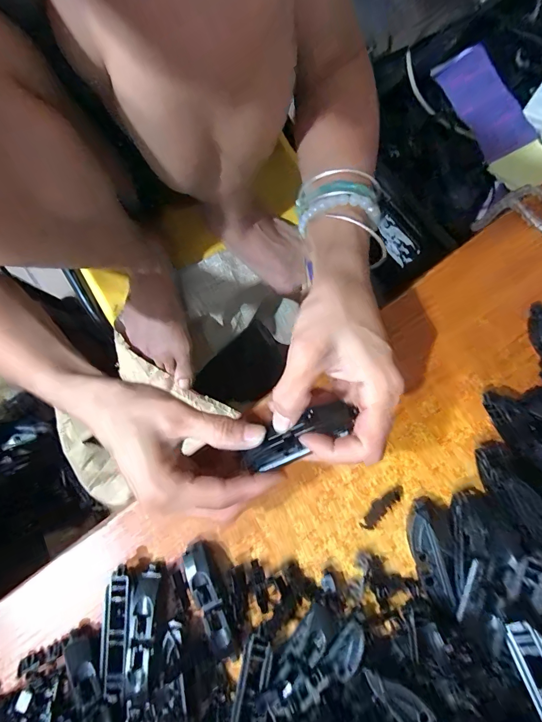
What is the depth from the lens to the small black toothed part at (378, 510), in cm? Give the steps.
Edges: (401, 485), (361, 527)
True size parallel to the image plane ≈ 4.2 cm
Size in the image = √((401 − 361)² + (527 − 485)²) = 58 px
Focal length ≈ 360 px
Distance from the camera = focal length × true size / size in the image = 360 × 4.2 / 58 = 26.1 cm
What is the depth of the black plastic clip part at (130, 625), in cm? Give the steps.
Edges: (125, 566), (110, 702)
True size parallel to the image plane ≈ 9.1 cm
Size in the image = √((125 − 110)² + (702 − 566)²) = 137 px
Distance from the camera = focal length × true size / size in the image = 360 × 9.1 / 137 = 23.9 cm
